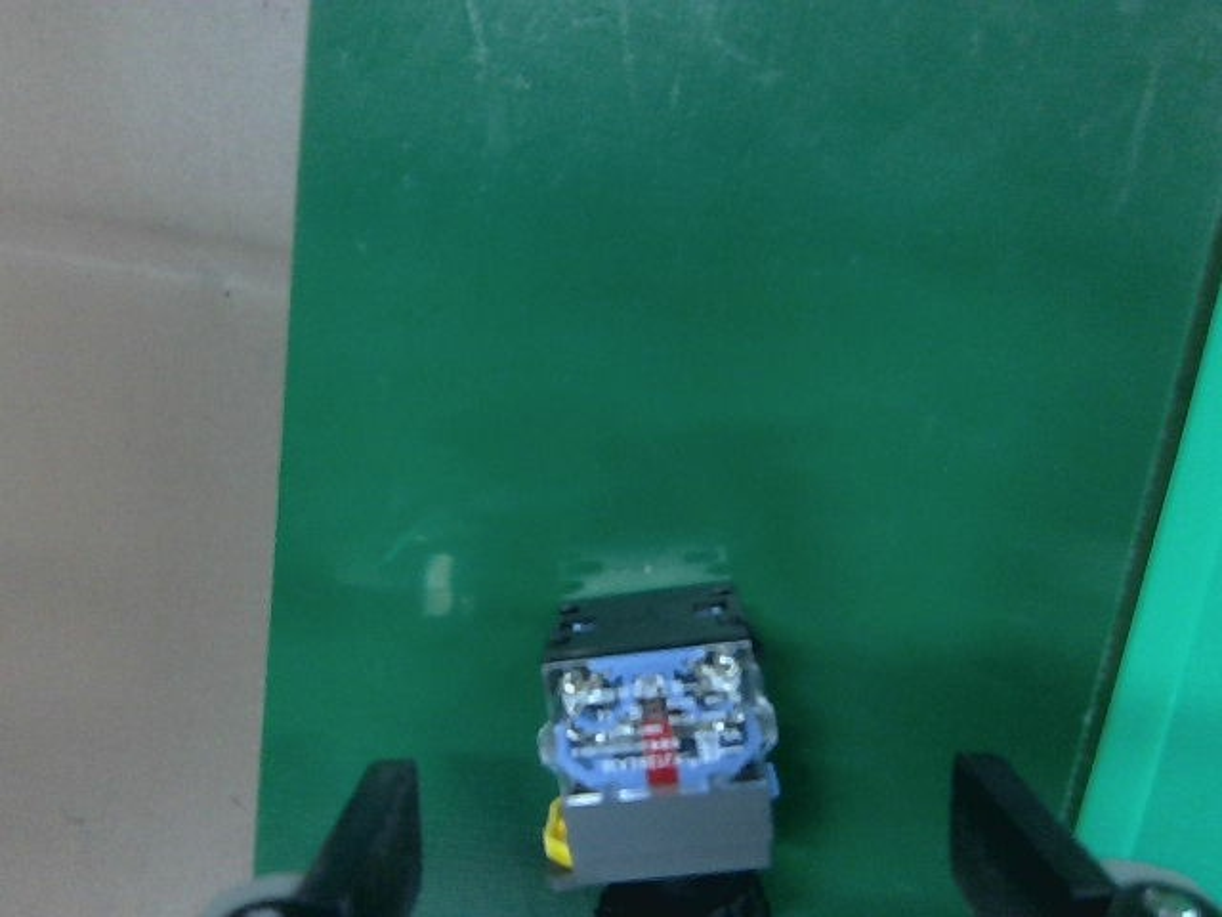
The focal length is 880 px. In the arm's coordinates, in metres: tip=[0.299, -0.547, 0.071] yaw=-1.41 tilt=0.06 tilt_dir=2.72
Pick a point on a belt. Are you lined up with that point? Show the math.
Belt: pixel (764, 287)
Spot straight below the gripper: (682, 784)
Gap right in the picture ≈ 0.014 m
Gap up in the picture ≈ 0.088 m
Picture right, in the arm's axes = (cos(yaw), sin(yaw)) = (cos(-1.41), sin(-1.41)) = (0.160, -0.987)
Picture up, in the arm's axes = (-sin(yaw), cos(yaw)) = (0.987, 0.160)
Move = gap right × picture right + gap up × picture up = 0.014 × (0.160, -0.987) + 0.088 × (0.987, 0.160) = (0.089, 0.000) m
Target = tip + move = (0.299, -0.547) + (0.089, 0.000) = (0.388, -0.547) m
Distance to move = √(0.089² + 0.000²) = 0.089 m
Lined up (within 0.02 m)? 0.089 ≥ 0.02, so no
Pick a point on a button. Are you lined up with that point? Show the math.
Button: pixel (653, 726)
Spot straight below the gripper: (682, 784)
Gap right in the picture ≈ -0.005 m
Gap up in the picture ≈ 0.018 m
Picture right, in the arm's axes = (cos(yaw), sin(yaw)) = (cos(-1.41), sin(-1.41)) = (0.160, -0.987)
Picture up, in the arm's axes = (-sin(yaw), cos(yaw)) = (0.987, 0.160)
Move = gap right × picture right + gap up × picture up = -0.005 × (0.160, -0.987) + 0.018 × (0.987, 0.160) = (0.017, 0.008) m
Target = tip + move = (0.299, -0.547) + (0.017, 0.008) = (0.316, -0.539) m
Distance to move = √(0.017² + 0.008²) = 0.019 m
Lined up (within 0.02 m)? 0.019 < 0.02, so yes
